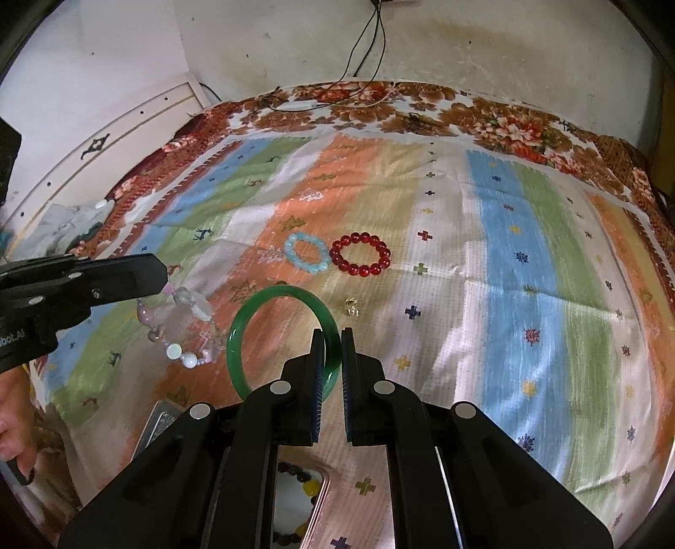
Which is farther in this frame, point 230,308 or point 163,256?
point 163,256

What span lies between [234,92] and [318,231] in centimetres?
105.8

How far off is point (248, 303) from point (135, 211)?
23.79 inches

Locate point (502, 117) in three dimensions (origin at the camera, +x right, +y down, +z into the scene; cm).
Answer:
(51.0, -48.8, 56.3)

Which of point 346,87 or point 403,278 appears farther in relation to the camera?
point 346,87

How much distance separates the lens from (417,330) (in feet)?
0.792

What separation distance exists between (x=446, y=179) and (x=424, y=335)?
0.305 meters

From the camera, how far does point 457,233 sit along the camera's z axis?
12.37 inches

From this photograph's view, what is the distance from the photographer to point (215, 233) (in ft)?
1.232

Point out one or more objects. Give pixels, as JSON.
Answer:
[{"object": "mixed-bead bracelet", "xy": [177, 334]}]

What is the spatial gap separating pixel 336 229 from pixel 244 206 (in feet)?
0.600

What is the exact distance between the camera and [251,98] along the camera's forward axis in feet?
2.845

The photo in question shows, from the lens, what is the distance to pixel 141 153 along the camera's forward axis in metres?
0.712

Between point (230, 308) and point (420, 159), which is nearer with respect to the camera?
point (230, 308)

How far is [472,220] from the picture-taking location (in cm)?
32.8

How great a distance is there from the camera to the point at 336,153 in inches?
19.74

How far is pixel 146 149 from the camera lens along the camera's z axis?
28.51 inches

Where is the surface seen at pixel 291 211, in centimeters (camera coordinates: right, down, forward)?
(-7.0, -10.0, 39.0)
